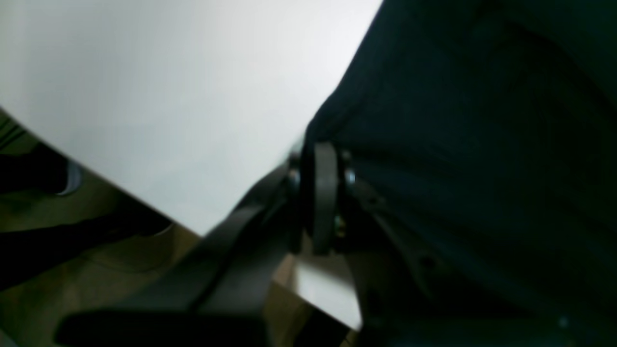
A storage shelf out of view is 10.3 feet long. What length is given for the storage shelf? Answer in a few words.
10.3 feet
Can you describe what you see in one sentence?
Dark fabric lies over part of a white surface, with black gripper fingers at its edge and a dim, brownish area below the surface's edge.
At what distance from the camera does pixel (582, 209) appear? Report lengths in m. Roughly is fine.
0.16 meters
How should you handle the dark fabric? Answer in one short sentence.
Pinch it gently by an edge and lift it slowly so it doesn't slip or snag.
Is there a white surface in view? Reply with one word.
Yes
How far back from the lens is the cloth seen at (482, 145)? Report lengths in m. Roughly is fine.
0.16 meters
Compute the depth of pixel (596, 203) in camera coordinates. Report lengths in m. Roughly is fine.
0.16 meters
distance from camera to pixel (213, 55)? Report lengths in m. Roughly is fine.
0.16 meters
